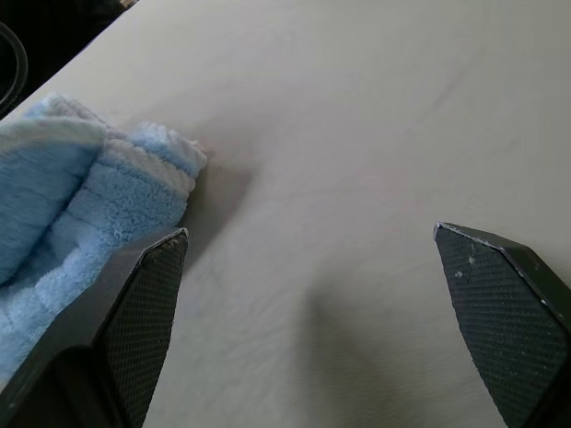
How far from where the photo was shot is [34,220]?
0.132 m

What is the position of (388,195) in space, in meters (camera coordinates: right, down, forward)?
(0.037, -0.007, 0.132)

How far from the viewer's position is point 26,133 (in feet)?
0.401

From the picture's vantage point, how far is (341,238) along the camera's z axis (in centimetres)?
13.0

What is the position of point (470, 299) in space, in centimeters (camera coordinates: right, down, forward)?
(4.3, 2.0, 8.4)

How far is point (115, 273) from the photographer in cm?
6.6

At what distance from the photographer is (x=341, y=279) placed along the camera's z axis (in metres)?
0.121

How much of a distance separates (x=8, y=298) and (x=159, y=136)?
0.084 m

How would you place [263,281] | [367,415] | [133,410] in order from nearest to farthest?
1. [133,410]
2. [367,415]
3. [263,281]

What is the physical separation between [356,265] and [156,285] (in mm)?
68

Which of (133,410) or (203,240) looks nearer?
(133,410)

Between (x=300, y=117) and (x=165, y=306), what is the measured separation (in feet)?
0.405

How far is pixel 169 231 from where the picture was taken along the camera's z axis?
0.095m

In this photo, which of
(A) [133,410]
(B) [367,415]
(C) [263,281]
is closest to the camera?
(A) [133,410]

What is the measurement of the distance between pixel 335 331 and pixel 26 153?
0.396 feet

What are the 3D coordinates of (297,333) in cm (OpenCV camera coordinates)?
(0.4, 3.8, 11.7)

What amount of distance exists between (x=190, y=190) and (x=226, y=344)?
6.3cm

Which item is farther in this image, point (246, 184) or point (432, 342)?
point (246, 184)

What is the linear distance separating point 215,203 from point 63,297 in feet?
0.233

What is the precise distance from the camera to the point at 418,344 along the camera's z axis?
97mm

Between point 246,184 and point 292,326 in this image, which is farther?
point 246,184

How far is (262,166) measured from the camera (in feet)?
0.554

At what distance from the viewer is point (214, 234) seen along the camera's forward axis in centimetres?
15.7
